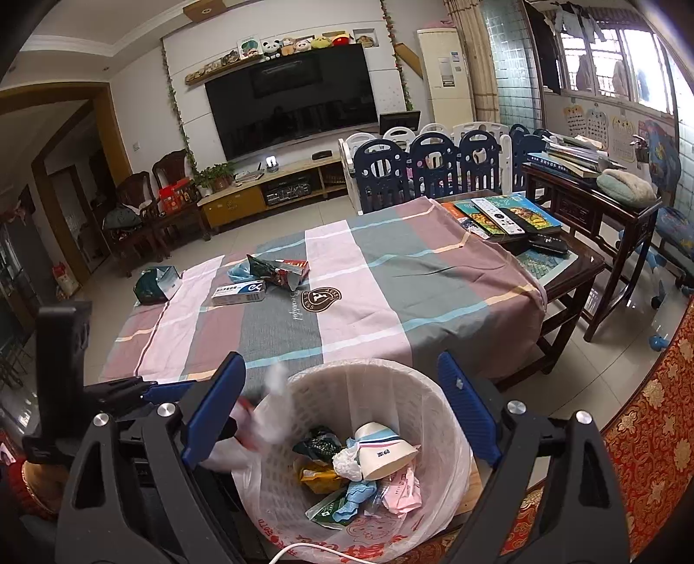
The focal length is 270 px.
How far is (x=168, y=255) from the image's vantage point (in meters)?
2.389

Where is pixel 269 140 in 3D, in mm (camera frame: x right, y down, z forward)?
(-773, -1466, 2425)

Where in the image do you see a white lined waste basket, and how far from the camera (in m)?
[391,378], 0.347 m

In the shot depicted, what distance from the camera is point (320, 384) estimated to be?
366 mm

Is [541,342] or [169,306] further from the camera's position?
[541,342]

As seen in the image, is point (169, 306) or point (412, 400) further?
point (169, 306)

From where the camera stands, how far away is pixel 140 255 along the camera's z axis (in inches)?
101.28

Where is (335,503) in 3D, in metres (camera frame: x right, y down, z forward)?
(-0.013, 0.344, 0.307)

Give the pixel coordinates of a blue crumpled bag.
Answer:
(239, 272)

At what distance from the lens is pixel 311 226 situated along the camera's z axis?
6.855 ft

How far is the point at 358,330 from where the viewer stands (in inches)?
16.82

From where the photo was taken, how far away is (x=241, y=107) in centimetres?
216.7

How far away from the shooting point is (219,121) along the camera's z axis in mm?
2201

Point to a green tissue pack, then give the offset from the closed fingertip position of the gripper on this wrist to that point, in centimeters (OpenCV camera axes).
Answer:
[154, 284], offset (-54.6, -2.7, 50.0)

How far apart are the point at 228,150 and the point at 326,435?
2.860 m

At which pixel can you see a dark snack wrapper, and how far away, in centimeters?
(278, 269), 52.8 centimeters

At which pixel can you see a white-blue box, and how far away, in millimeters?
(240, 293), 559 millimeters

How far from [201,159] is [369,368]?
2.973 m

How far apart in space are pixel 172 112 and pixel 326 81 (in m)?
1.725

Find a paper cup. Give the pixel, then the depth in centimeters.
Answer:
[384,449], 33.9 centimeters

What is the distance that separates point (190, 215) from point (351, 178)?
1.704m

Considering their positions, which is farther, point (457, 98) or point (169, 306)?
point (457, 98)

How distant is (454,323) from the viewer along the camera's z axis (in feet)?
1.284
